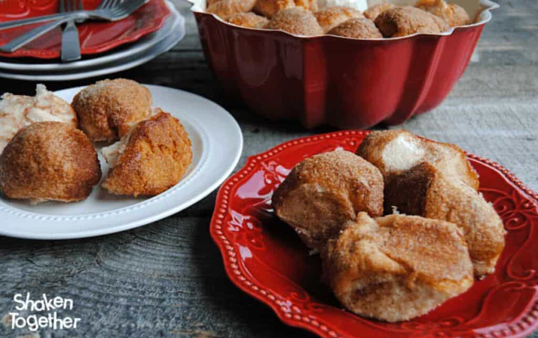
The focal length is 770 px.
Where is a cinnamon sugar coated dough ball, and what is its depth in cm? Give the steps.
Pixel: (397, 265)
Opposite edges: (323, 269), (470, 262)
Size in pixels = √((470 - 323)² + (269 - 262)²) = 147 px
Real size ≈ 6.7 cm
Depth = focal length × real size / size in pixels = 770 × 6.7 / 147 = 35.1 cm
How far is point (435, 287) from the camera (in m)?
0.338
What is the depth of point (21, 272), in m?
0.407
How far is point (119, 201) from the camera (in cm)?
45.5
